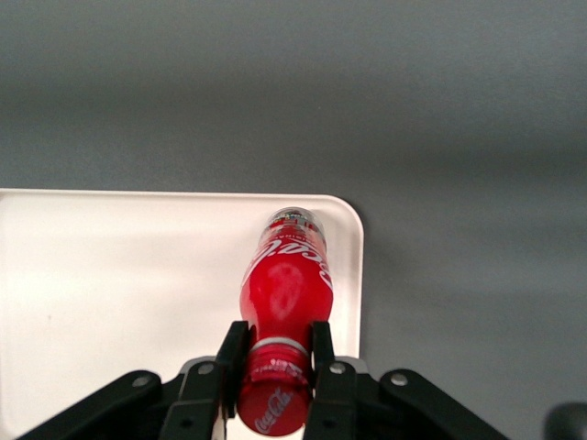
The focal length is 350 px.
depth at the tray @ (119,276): 0.34 m
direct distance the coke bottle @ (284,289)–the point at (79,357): 0.31 m
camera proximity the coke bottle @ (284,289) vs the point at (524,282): the coke bottle @ (284,289)
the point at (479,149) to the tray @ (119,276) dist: 0.35 m
